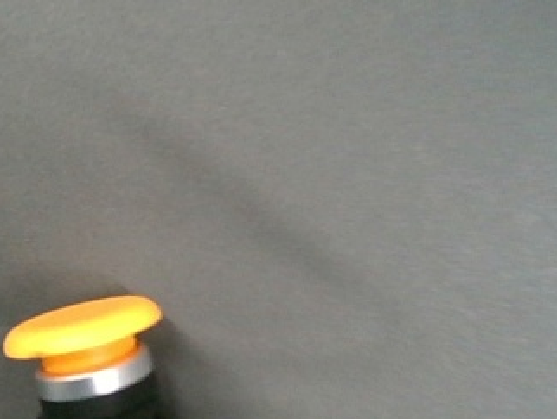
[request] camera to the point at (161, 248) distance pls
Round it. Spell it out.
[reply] Eighteen centimetres
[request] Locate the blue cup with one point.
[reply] No blue cup in view
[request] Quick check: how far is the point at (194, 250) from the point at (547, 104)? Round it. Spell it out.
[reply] Eleven centimetres
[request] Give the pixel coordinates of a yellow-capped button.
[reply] (89, 354)
